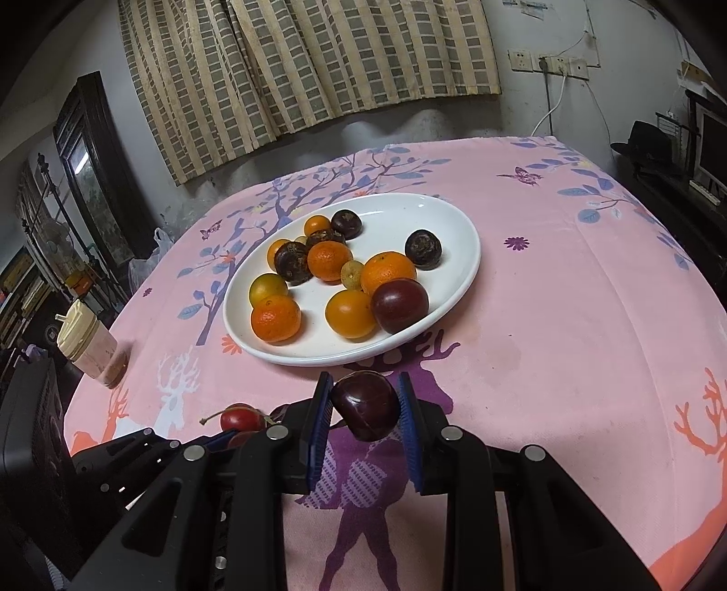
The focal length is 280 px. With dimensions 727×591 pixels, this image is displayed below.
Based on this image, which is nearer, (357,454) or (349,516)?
(349,516)

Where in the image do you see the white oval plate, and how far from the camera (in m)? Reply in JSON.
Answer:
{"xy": [455, 218], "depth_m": 0.261}

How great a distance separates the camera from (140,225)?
3.718 ft

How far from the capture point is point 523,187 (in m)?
0.322

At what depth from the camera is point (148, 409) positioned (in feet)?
0.746

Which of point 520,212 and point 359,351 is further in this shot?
point 520,212

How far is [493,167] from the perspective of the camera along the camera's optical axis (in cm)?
38.6

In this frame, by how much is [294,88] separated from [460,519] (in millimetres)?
1021

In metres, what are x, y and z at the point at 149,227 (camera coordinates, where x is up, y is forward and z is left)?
(0.463, 1.187, 1.219)

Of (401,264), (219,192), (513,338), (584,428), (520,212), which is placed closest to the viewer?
(584,428)

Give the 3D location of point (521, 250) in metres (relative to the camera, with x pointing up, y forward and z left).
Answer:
(0.058, 0.236, -0.151)

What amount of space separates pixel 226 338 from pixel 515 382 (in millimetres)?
265

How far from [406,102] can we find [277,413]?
1032 mm

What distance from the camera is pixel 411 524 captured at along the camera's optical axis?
0.118m

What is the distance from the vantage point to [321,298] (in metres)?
0.265

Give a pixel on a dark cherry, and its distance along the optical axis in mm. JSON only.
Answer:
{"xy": [365, 405], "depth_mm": 105}

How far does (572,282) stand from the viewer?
190 mm

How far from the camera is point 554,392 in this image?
0.142m

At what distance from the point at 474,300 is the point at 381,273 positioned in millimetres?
78

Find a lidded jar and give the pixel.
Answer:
(89, 343)
